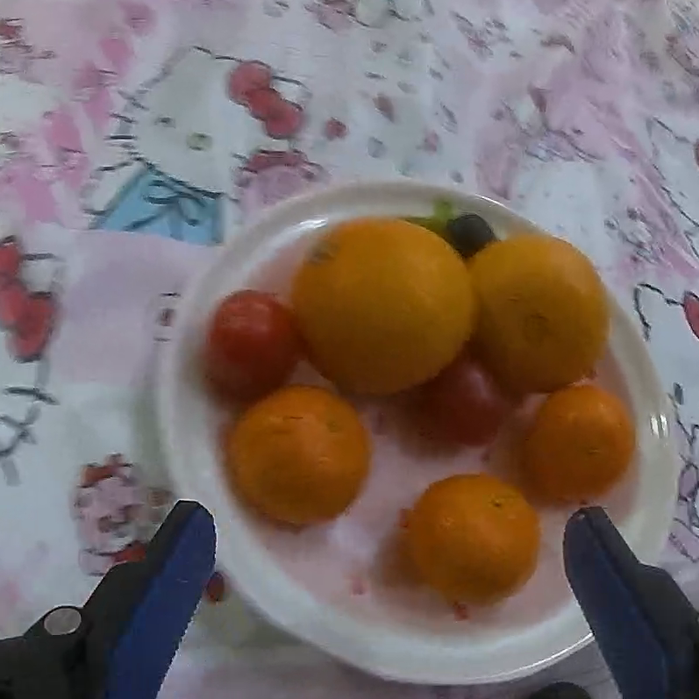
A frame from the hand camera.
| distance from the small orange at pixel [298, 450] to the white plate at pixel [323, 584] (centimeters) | 4 |
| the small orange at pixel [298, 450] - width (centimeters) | 4 |
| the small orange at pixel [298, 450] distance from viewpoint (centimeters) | 15 |
